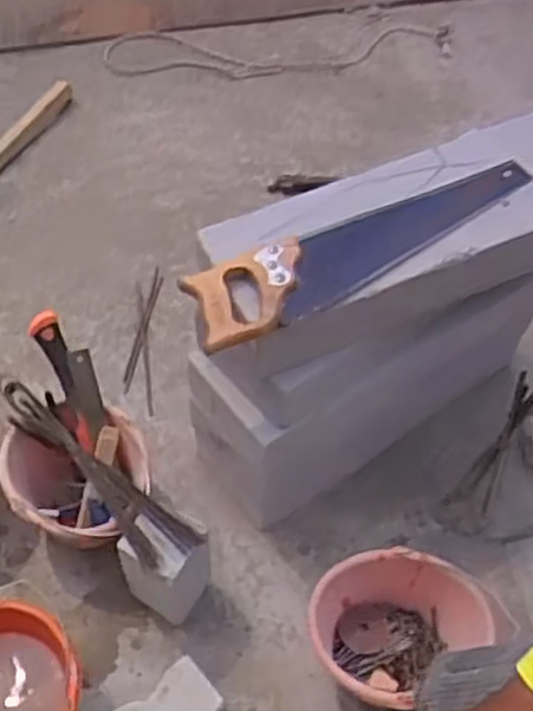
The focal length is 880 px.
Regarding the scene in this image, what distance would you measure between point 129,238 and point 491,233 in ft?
2.809

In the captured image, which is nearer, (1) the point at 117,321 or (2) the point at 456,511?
(2) the point at 456,511

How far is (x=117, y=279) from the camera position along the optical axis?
1788 millimetres

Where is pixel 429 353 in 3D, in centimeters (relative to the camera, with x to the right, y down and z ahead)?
(25.9, -0.3, 141.6)

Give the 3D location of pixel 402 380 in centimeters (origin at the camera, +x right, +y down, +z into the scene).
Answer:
(21.8, 4.1, 142.7)

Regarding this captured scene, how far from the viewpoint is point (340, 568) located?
4.260 feet

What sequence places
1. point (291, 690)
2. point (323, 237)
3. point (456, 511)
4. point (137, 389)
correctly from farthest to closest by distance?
point (137, 389), point (456, 511), point (291, 690), point (323, 237)

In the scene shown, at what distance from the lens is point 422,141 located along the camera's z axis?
6.900ft

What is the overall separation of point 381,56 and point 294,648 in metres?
1.474

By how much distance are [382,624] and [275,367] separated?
1.541 ft

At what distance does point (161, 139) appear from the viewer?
2048 millimetres

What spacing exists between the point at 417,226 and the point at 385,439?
18.68 inches

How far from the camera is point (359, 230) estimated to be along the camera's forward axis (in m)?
1.212

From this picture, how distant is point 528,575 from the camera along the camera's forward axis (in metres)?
1.453

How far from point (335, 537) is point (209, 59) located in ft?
4.231

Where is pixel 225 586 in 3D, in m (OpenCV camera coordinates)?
(-0.069, 0.384, 1.440)

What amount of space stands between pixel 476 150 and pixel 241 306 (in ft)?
1.406

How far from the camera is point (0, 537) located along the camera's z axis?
1.480 metres

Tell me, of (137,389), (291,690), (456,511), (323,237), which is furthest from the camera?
(137,389)

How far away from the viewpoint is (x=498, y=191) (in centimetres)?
125.9

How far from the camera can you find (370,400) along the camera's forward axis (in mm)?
1385

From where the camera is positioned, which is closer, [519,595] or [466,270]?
[466,270]

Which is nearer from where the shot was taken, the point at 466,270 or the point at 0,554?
the point at 466,270
